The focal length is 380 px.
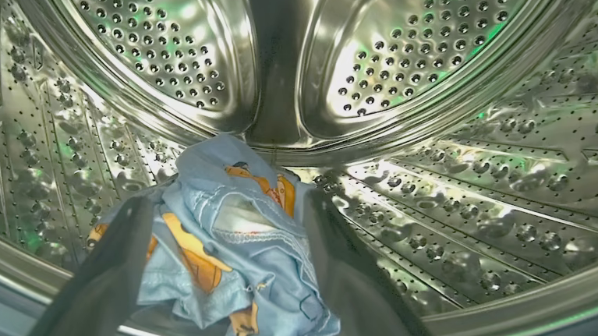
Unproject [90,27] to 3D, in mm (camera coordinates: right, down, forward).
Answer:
(-214, -144, 353)

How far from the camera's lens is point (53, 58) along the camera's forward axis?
32.8 centimetres

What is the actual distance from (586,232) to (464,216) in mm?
87

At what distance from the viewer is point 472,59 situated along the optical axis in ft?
1.272

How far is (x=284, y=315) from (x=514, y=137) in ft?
0.860

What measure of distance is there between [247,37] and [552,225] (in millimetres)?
296

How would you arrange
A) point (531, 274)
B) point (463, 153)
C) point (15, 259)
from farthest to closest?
point (463, 153) > point (531, 274) > point (15, 259)

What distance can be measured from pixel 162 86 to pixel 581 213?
380 mm

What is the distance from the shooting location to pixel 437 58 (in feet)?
1.282

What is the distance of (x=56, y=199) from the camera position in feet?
0.917

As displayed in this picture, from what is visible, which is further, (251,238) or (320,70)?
(320,70)

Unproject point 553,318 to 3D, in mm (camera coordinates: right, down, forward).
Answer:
(104, 61, 176)

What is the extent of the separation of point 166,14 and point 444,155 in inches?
12.14

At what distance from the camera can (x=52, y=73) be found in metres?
0.323

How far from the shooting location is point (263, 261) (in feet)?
0.666

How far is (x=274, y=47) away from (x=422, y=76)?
0.152 m

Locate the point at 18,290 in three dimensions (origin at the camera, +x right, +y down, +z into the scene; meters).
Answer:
(-0.137, 0.061, 0.171)

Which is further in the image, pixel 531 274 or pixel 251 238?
pixel 531 274

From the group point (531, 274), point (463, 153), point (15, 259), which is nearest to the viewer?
point (15, 259)

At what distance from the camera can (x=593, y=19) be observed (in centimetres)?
31.7

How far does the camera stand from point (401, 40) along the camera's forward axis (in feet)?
1.254

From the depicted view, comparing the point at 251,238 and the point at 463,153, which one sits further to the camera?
the point at 463,153

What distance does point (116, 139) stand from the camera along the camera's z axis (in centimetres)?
36.1
